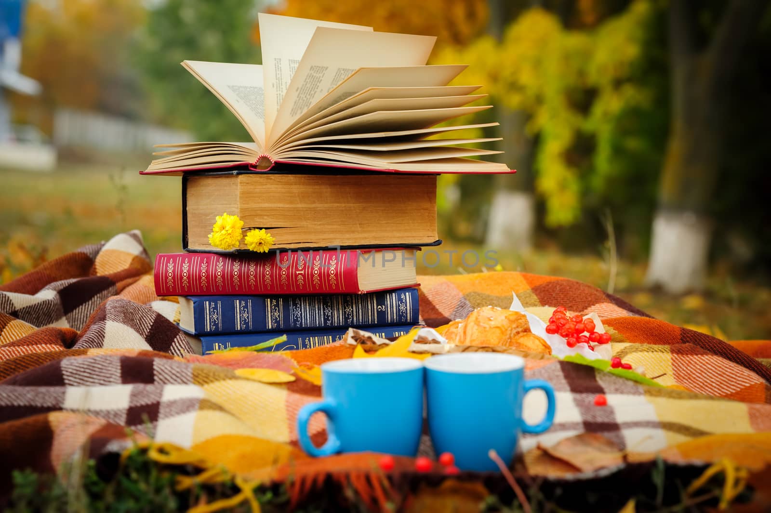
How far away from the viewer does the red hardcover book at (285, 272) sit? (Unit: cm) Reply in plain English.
The depth at the red hardcover book at (285, 272) is 87.5cm.
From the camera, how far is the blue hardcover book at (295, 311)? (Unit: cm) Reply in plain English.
The blue hardcover book at (295, 311) is at a depth of 89.7cm.
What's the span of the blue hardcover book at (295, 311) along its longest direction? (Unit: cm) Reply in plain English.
The estimate for the length of the blue hardcover book at (295, 311) is 20.6cm.
